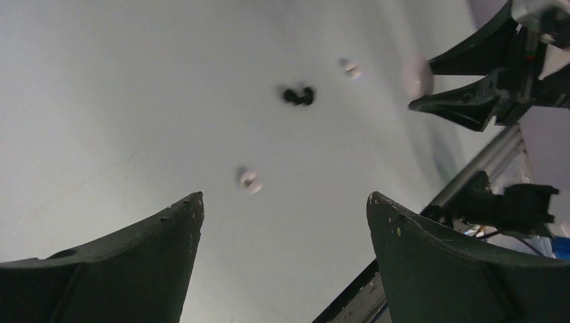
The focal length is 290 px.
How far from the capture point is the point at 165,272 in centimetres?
10.4

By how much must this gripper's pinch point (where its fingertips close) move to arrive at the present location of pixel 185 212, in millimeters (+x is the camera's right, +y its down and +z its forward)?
(-42, 3, -24)

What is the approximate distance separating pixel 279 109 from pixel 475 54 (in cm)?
22.5

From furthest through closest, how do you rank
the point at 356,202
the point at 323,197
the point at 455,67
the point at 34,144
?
the point at 356,202 → the point at 323,197 → the point at 455,67 → the point at 34,144

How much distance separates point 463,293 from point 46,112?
1.118ft

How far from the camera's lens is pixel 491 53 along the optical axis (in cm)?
27.6

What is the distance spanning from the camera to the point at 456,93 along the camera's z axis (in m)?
0.276

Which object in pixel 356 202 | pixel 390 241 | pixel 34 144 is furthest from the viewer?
pixel 356 202

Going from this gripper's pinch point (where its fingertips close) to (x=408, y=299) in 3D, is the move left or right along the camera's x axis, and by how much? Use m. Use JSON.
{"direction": "right", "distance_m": 0.042}

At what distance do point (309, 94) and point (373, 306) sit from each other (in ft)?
1.133

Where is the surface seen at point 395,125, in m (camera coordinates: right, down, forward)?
(0.188, -0.063, 0.502)

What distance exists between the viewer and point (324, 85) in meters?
0.428

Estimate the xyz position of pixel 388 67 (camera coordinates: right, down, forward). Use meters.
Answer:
(0.174, -0.163, 0.497)

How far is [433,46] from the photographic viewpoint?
0.565 meters

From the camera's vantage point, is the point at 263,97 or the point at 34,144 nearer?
the point at 34,144

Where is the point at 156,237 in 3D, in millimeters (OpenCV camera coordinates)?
(-44, 26, 98)

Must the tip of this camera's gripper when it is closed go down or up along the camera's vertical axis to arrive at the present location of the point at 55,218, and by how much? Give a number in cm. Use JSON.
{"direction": "down", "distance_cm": 3.3}

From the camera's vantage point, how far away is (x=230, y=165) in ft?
1.156

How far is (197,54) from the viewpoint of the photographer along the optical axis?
337 mm

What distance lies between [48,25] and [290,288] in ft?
1.293

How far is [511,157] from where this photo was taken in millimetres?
696

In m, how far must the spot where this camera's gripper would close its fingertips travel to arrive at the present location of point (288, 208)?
0.244

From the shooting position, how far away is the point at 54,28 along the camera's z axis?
27.1 centimetres

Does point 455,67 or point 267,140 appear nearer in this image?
point 455,67

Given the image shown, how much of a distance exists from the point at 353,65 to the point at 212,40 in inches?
8.84

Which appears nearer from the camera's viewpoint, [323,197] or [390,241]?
[390,241]

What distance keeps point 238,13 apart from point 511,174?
2.364ft
